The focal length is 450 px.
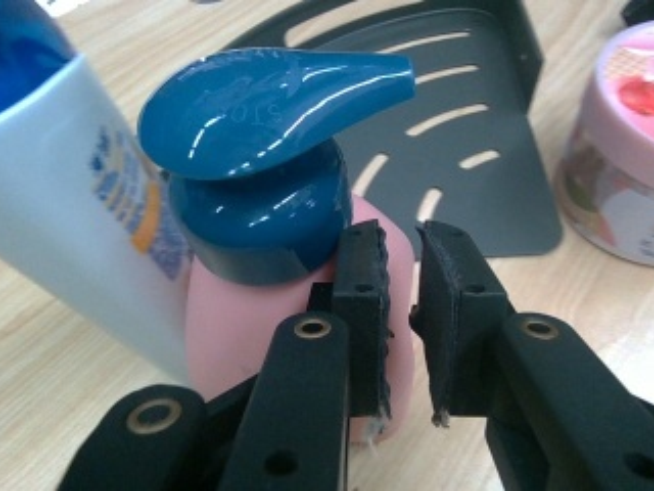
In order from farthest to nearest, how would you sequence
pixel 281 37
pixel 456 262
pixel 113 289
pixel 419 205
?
pixel 281 37
pixel 419 205
pixel 113 289
pixel 456 262

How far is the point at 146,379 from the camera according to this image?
209mm

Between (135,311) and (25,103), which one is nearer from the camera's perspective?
(25,103)

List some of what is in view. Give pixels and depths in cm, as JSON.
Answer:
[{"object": "pink pump bottle", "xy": [236, 316], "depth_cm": 11.0}]

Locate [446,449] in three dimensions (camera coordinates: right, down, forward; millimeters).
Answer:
(49, 83, 176)

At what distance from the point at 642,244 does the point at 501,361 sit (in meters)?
0.171

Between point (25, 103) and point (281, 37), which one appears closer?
point (25, 103)

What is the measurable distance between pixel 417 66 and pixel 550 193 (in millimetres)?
133

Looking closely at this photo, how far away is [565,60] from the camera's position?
29.5cm

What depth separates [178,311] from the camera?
0.154 metres

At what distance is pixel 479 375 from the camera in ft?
0.264

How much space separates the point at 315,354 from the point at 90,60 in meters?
0.377

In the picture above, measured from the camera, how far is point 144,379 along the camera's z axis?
209 mm

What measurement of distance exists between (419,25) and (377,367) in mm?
318

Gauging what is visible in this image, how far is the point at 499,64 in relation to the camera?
0.296 m

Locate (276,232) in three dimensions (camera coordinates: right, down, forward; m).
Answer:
(-0.010, -0.003, 0.090)

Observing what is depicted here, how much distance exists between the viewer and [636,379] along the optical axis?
0.179 m

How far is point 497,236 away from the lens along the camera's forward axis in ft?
0.735
